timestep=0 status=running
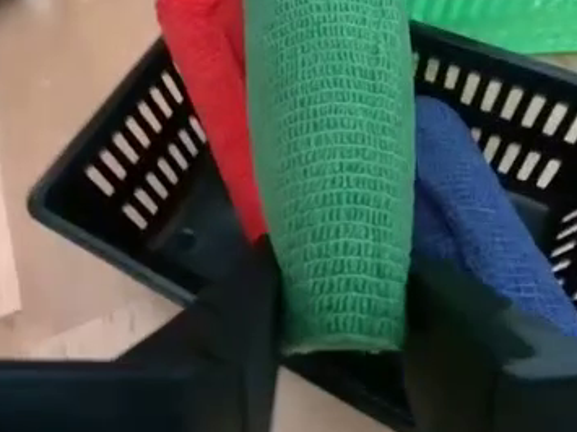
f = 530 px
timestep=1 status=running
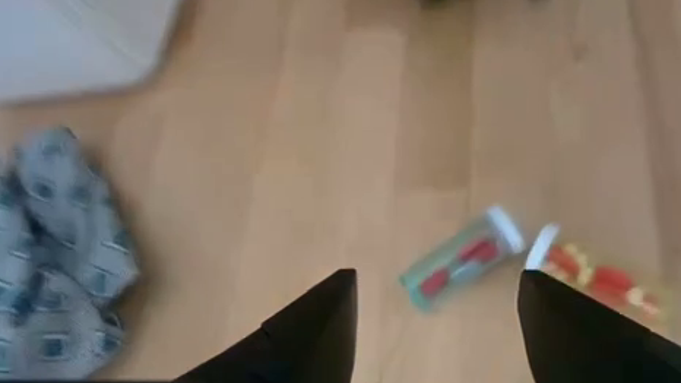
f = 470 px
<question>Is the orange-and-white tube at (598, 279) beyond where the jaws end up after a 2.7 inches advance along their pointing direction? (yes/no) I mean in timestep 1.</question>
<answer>yes</answer>
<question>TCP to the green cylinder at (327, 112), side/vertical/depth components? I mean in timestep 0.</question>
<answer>Estimate: 0.1 inches to the left, 1.3 inches up and 0.4 inches back.</answer>
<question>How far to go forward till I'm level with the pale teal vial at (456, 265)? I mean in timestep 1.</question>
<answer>Around 4.9 inches forward.</answer>
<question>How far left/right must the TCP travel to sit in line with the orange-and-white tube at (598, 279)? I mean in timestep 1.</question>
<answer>Approximately 3.5 inches to the right.</answer>
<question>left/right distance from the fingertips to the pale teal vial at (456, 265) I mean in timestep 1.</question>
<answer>0.9 inches to the right or so.</answer>
